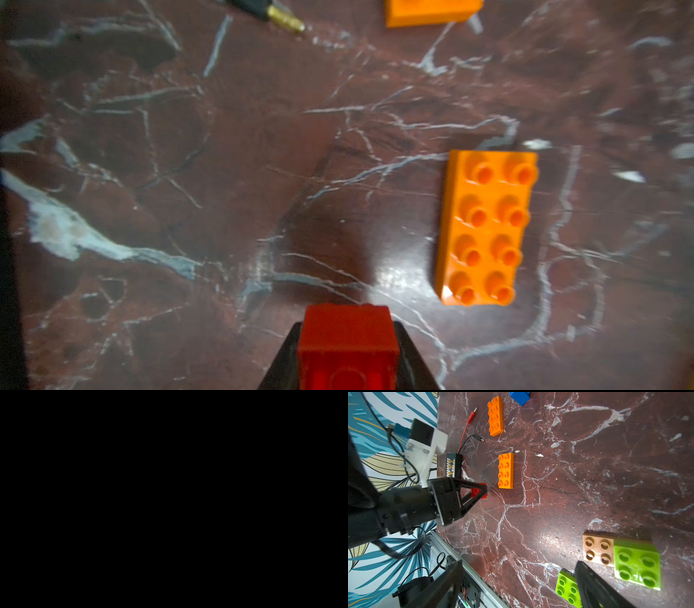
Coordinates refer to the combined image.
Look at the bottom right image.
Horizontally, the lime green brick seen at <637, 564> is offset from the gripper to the right.
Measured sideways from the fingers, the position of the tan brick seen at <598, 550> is 10cm right.
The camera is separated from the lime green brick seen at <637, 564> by 11cm.
